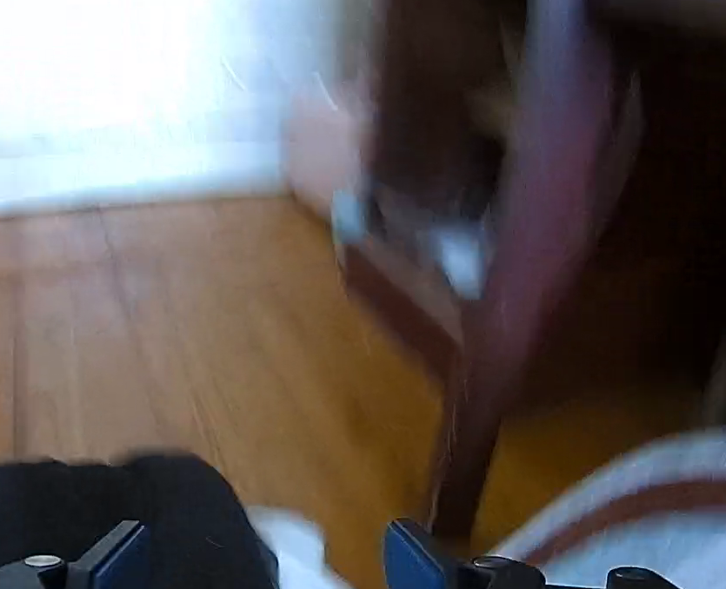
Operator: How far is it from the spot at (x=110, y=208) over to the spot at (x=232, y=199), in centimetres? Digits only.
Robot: 24.7
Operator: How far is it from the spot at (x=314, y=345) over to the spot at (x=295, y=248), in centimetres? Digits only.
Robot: 32.9
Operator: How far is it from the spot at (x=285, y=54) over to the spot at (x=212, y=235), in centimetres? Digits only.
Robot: 44.5
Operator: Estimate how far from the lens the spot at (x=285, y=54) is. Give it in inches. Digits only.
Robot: 49.8
